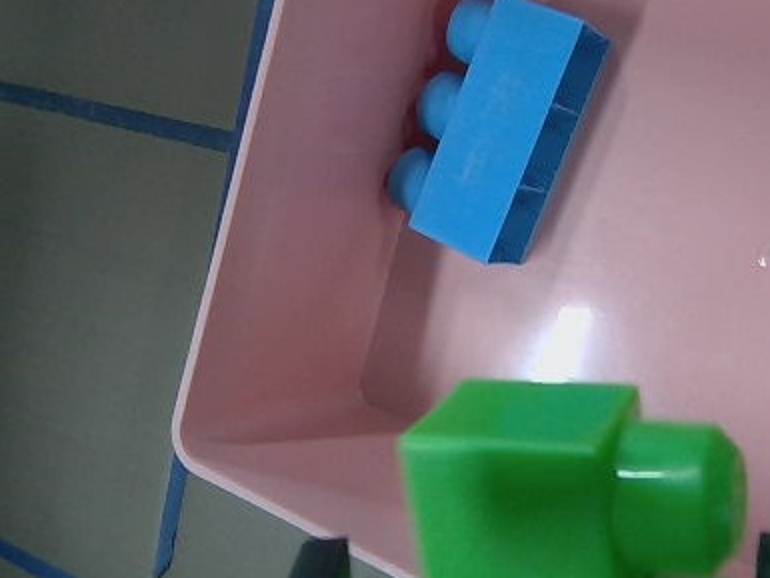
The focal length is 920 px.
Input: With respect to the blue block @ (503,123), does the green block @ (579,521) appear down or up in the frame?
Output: Down.
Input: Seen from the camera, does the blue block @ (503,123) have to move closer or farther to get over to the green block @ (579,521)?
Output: Closer.
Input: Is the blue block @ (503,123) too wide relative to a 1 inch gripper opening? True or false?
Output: True.
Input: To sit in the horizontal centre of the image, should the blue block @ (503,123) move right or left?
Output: Left.
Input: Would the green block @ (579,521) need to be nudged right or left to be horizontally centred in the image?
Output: Left.
